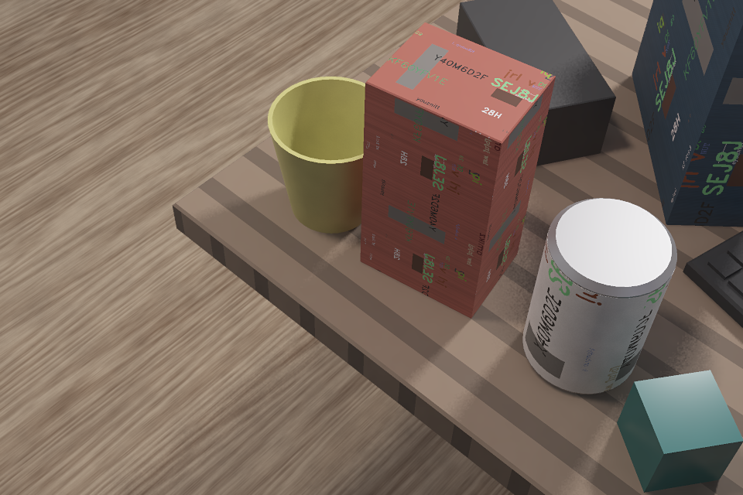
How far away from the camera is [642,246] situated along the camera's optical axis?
57.5 cm

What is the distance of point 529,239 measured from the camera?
72.1cm

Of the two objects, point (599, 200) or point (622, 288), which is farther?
point (599, 200)

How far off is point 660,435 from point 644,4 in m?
0.470

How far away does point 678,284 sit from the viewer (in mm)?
698

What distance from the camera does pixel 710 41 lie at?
649mm

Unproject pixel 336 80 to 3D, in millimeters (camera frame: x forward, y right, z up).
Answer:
(699, -24, 116)

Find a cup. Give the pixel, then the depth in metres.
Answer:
(323, 134), 0.729 metres

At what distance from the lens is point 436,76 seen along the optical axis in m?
0.581

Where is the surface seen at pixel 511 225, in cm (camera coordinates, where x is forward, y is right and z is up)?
(65.5, 9.1, 1.4)

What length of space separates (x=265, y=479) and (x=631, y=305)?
796mm

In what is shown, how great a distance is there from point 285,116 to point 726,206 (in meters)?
0.317

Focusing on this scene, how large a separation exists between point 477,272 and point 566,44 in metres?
0.230

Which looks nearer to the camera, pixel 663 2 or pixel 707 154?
pixel 707 154

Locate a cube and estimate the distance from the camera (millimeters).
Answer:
(678, 431), 570 millimeters

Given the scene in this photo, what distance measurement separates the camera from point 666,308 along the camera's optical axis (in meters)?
0.685

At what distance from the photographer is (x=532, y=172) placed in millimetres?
641

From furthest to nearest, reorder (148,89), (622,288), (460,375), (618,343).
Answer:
(148,89) > (460,375) > (618,343) > (622,288)

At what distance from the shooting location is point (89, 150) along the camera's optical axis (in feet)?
5.323
